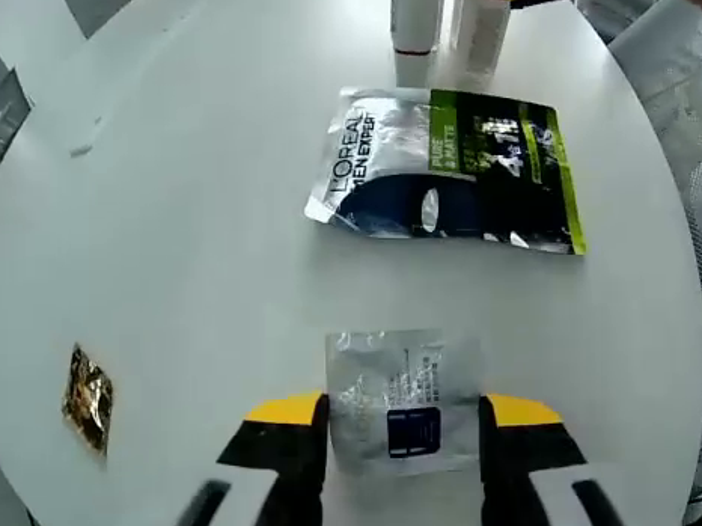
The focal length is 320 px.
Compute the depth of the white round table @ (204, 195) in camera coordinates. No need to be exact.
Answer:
19 cm
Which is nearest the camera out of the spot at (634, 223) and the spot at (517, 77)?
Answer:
the spot at (634, 223)
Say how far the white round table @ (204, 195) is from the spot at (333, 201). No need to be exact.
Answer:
9 cm
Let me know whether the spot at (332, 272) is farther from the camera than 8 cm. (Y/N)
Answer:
Y
